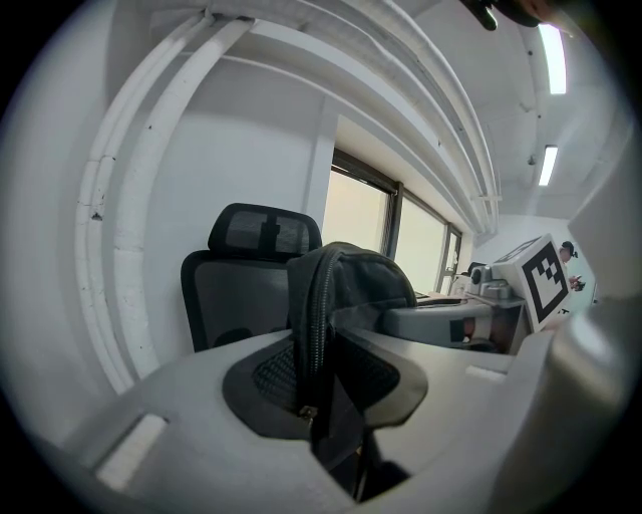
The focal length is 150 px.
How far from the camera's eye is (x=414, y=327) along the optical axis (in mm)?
121

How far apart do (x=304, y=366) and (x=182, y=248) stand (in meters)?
0.625

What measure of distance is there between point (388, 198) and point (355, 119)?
2.694 ft

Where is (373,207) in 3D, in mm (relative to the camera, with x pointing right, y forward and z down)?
(475, 1288, -435)

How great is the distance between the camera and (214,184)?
1.537ft

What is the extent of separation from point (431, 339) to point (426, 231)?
2.265m

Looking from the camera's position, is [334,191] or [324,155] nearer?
[324,155]

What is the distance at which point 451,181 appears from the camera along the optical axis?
134.6 centimetres

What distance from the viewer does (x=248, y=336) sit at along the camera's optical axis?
17.09 inches

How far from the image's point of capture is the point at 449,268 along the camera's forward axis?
251.5 cm

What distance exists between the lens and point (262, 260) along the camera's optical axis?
19.51 inches

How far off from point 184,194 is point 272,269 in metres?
0.439

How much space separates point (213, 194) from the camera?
1.553 ft

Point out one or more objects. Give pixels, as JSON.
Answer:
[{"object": "black bag", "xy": [346, 290]}]

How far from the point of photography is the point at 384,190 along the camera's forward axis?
49.68 inches

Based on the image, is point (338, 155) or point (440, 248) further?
point (440, 248)

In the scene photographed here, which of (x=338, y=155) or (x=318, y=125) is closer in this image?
(x=318, y=125)

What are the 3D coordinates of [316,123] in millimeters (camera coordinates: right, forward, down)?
(-22, 615, -656)
